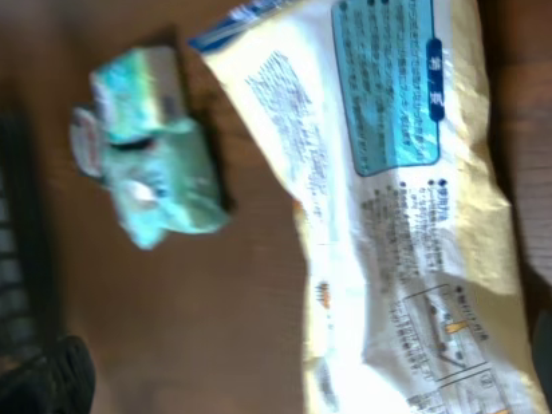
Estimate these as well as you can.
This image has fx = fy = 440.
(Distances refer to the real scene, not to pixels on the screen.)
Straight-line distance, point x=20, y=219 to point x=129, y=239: 7.9in.
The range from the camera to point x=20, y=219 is 20.3in.
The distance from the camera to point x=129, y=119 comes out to 11.8in.
